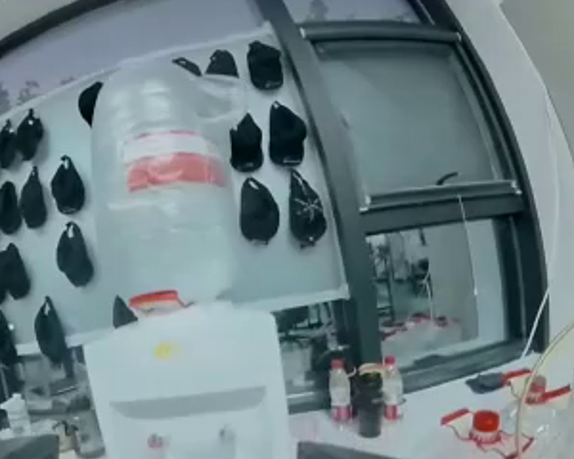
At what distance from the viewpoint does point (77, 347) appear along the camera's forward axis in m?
0.903

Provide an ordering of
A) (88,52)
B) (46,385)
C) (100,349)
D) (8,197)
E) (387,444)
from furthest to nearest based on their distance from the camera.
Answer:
1. (88,52)
2. (8,197)
3. (46,385)
4. (387,444)
5. (100,349)

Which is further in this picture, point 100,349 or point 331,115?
point 331,115

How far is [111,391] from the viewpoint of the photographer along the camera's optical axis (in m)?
0.327

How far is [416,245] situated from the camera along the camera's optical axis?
4.282 feet

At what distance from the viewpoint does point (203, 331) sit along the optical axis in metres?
0.375

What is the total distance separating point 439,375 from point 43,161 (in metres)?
1.958

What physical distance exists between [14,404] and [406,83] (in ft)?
6.876

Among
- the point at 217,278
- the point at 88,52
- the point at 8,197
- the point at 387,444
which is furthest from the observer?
the point at 88,52

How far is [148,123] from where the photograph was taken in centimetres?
46.2

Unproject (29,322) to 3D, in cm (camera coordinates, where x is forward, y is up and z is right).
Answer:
(87.2, -36.4, -109.8)

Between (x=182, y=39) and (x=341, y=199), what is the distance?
3.401 feet

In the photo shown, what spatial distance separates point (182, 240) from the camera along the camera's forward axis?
44.0cm

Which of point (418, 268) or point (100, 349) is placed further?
point (418, 268)

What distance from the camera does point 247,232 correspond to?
1.091 metres

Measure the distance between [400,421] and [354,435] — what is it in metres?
0.169

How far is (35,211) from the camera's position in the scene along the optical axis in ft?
3.154

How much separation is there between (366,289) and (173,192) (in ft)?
2.623

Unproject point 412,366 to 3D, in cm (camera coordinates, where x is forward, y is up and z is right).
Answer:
(121.2, -55.2, 57.7)

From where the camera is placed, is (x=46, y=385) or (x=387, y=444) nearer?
(x=387, y=444)

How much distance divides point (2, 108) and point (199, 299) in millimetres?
1664

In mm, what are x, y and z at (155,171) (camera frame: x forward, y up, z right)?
(446, 103, -205)

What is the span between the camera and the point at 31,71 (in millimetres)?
1122
